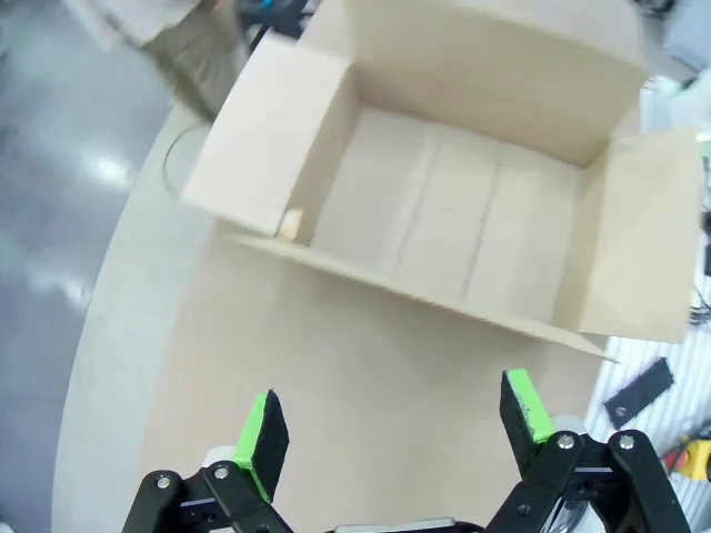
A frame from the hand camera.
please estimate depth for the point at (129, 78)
180.3 centimeters
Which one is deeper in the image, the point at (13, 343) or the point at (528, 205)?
the point at (13, 343)
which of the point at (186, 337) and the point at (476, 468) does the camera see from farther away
the point at (186, 337)
